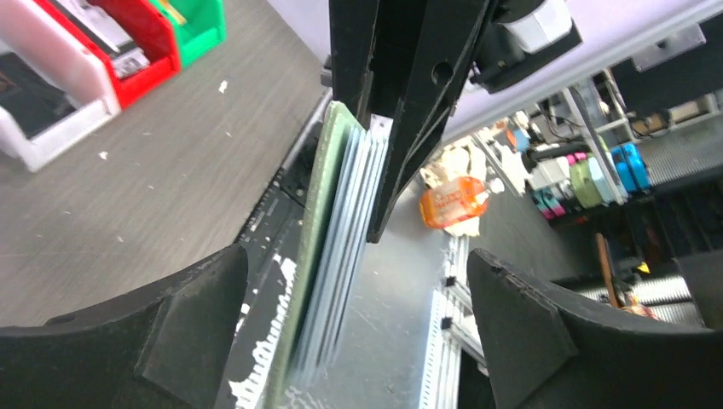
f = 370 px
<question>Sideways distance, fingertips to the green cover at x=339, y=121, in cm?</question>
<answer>0.4 cm left.</answer>
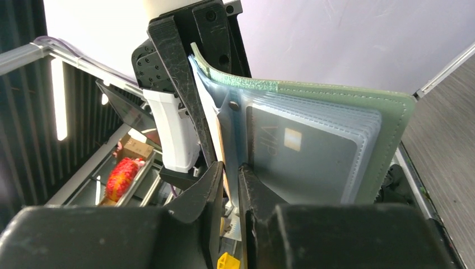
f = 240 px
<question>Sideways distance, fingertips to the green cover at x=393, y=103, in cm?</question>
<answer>6.3 cm right.</answer>
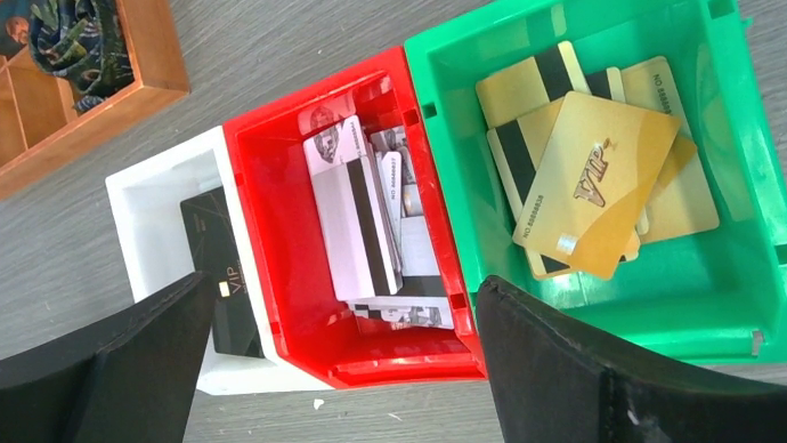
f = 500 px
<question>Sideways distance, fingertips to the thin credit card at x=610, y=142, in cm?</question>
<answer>13.2 cm right.</answer>
